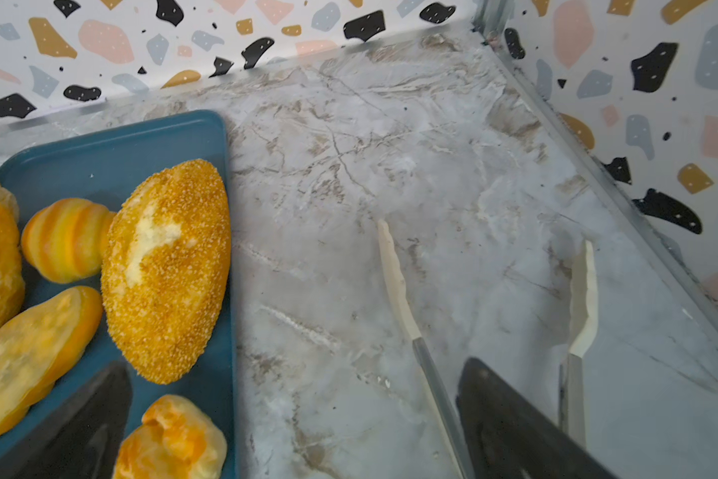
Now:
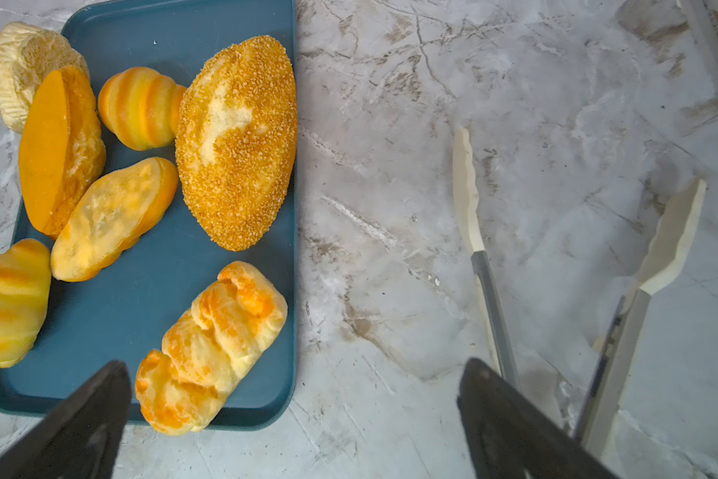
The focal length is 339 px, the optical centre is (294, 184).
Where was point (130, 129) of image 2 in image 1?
[54, 261]
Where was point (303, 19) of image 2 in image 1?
[235, 144]
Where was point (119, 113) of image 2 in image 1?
[43, 245]
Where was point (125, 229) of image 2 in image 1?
[33, 376]
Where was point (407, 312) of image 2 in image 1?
[362, 427]
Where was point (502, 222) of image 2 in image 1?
[437, 307]
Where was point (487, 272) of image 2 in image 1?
[428, 361]
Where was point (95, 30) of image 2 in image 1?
[31, 170]
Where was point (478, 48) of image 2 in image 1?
[386, 153]
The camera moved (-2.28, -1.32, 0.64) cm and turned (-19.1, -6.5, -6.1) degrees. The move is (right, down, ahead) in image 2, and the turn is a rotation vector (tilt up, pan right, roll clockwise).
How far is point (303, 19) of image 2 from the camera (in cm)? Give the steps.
In image 1: (235, 144)
Lens distortion: small, but non-square pixels can throw off triangulation
Depth ≈ 33.8 cm
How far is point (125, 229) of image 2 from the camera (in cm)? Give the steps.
In image 1: (33, 376)
Lens distortion: small, but non-square pixels can throw off triangulation
Depth ≈ 25.7 cm
